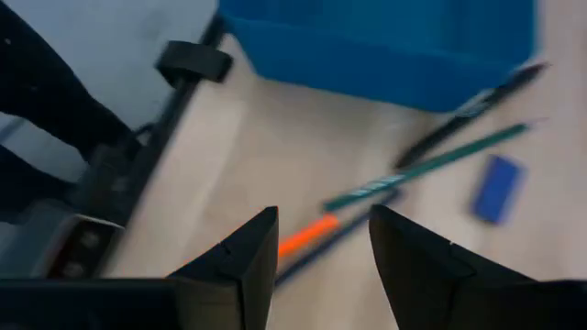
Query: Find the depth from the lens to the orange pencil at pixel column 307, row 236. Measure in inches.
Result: Estimated at 7.7 in.
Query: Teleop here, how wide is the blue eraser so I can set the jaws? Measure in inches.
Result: Roughly 1.0 in.
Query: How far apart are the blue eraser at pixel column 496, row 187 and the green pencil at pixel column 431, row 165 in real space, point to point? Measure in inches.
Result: 1.7 in
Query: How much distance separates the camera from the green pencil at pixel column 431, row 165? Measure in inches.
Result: I'd estimate 8.2 in.
